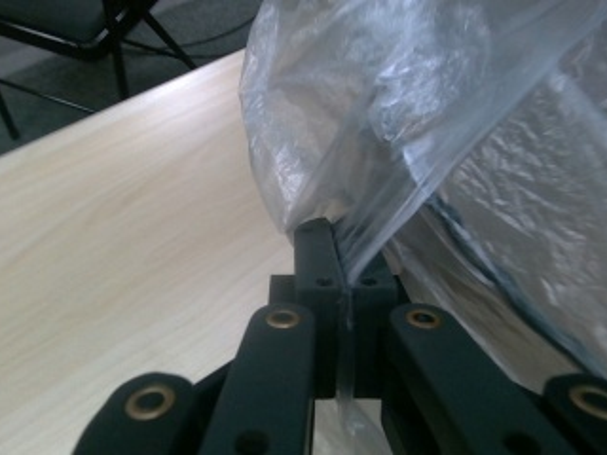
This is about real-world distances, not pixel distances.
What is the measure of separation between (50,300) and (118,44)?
73.1 cm

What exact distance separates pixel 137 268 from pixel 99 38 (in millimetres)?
720

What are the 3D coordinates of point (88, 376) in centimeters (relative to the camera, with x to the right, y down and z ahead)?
(-15.2, 10.5, 28.4)

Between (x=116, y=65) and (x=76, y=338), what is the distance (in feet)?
2.516

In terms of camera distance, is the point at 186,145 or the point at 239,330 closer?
the point at 239,330

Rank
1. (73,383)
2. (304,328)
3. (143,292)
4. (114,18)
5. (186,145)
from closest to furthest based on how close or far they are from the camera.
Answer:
1. (304,328)
2. (73,383)
3. (143,292)
4. (186,145)
5. (114,18)

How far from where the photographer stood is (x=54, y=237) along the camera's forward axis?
0.334 m

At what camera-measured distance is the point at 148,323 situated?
306 mm

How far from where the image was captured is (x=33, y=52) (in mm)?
1358

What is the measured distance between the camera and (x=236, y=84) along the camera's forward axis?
0.441m

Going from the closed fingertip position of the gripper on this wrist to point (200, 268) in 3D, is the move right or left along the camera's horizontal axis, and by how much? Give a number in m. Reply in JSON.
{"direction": "left", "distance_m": 0.090}

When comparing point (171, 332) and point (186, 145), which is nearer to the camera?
point (171, 332)

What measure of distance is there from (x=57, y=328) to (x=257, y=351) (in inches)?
11.67

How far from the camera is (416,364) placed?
62 millimetres

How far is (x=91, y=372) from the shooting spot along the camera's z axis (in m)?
0.285

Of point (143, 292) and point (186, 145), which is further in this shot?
point (186, 145)

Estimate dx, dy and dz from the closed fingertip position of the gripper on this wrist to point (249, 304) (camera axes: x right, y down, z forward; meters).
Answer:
(-0.048, 0.052, 0.207)

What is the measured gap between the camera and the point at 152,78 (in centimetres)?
133.9

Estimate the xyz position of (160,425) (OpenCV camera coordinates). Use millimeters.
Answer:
(-19, 26, 52)

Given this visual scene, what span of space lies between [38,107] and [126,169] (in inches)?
44.62

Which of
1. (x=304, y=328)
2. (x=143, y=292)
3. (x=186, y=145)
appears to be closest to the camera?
(x=304, y=328)

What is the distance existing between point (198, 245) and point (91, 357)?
4.48 inches

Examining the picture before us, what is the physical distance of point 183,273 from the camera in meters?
0.328

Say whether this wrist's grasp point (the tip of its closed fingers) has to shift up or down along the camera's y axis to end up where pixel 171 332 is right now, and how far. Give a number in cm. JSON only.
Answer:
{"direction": "down", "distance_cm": 7.1}

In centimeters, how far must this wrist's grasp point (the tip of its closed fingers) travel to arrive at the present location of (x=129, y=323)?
24.3

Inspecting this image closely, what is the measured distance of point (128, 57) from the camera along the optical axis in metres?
1.380

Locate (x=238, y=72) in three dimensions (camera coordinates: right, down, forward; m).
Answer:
(-0.072, -0.170, 0.450)
